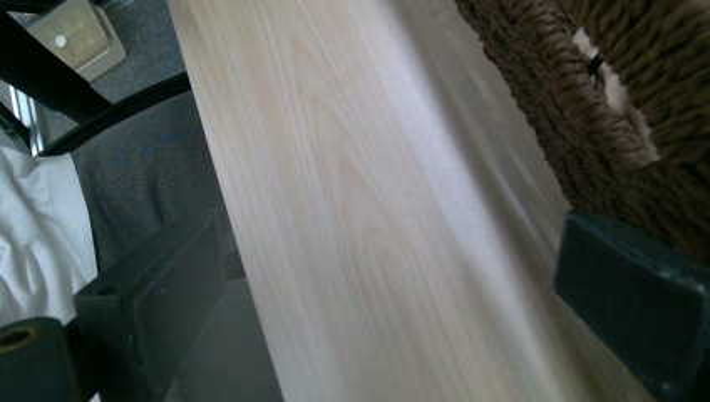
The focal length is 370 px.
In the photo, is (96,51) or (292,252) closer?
(292,252)

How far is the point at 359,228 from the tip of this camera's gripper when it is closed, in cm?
7.4

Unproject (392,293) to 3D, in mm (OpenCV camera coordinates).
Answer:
(18, 45, 175)

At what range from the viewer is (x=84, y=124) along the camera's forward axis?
463 millimetres

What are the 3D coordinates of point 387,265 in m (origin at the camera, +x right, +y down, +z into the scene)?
(0.016, 0.032, 0.178)

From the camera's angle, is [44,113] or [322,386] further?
[44,113]

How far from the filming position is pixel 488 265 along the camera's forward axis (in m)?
0.17

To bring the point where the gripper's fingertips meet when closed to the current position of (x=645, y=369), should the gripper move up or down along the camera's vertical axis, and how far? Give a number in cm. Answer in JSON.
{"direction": "down", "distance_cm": 2.5}

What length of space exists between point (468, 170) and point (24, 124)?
1568mm

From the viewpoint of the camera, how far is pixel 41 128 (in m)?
1.21

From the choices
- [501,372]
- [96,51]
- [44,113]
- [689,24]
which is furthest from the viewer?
[44,113]

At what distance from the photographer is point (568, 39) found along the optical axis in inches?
4.60

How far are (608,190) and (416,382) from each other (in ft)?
0.37

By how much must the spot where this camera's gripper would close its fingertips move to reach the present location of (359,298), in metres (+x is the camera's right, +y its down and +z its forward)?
(-0.007, 0.042, 0.066)

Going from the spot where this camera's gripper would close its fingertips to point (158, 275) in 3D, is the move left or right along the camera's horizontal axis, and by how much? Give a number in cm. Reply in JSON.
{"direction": "left", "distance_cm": 4.4}

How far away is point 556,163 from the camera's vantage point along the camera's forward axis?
16.0 cm

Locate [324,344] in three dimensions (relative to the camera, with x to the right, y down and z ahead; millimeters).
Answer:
(-15, 71, 178)

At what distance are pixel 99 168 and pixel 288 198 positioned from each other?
0.725ft

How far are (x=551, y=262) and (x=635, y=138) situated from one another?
7.0 centimetres

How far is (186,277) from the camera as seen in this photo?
75 millimetres

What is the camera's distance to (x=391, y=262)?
7.02 inches

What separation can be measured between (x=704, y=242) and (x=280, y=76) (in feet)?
0.65

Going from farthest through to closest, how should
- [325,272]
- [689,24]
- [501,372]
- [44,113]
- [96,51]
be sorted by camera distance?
[44,113] → [96,51] → [325,272] → [501,372] → [689,24]

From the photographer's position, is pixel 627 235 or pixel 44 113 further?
pixel 44 113

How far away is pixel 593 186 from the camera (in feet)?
0.45

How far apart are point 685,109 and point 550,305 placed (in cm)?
10.1

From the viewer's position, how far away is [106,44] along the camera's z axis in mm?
1106
